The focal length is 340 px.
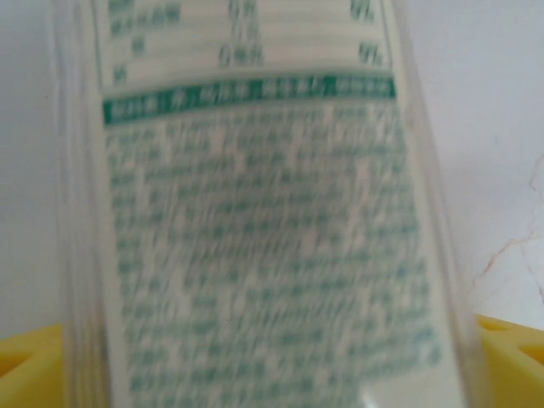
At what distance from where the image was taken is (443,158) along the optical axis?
0.350 feet

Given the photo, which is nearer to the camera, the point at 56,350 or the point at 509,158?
the point at 56,350

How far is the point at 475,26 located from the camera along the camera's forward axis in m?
0.113

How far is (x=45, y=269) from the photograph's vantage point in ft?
0.310

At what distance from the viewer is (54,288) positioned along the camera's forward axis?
0.094 m

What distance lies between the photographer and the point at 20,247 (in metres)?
0.095

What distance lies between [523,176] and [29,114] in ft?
0.511

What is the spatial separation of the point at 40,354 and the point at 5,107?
74 millimetres

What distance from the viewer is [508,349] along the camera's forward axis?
67 mm

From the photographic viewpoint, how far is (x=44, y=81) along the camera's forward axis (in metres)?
0.100

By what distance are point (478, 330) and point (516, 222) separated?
0.049 meters

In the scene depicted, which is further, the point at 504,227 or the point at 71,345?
the point at 504,227

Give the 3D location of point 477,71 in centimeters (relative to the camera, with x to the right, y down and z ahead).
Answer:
(6.9, -4.4, 11.1)

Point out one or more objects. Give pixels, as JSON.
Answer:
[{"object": "bottle", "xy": [254, 255]}]

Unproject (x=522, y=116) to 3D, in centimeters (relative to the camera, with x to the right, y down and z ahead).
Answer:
(8.3, -2.9, 11.0)

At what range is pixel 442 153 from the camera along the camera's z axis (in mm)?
107

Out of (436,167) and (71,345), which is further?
(436,167)

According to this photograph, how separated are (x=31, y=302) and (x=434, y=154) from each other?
12.8 cm
